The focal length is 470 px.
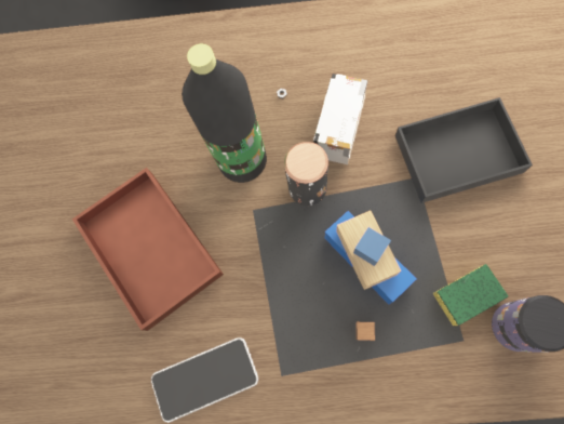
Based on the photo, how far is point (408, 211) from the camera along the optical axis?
0.787 m

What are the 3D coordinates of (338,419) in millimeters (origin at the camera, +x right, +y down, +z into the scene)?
(86, 312, 706)

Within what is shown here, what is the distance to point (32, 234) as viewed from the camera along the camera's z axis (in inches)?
32.60

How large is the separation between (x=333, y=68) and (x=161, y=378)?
24.25 inches

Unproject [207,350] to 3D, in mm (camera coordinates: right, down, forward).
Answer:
(-117, 220, 742)

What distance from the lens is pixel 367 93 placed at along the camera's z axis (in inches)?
33.68

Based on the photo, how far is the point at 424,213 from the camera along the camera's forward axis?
0.784m

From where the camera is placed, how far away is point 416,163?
80.6 cm

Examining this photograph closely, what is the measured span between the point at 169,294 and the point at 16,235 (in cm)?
30.2

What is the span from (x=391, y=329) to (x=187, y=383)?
33.0cm

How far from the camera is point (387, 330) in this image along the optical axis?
2.415 ft

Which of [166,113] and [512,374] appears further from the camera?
[166,113]

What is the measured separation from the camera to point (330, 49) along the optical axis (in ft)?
2.912

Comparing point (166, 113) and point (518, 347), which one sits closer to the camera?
point (518, 347)

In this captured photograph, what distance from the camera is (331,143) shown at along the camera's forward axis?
75.9 centimetres

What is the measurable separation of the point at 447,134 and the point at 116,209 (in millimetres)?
597
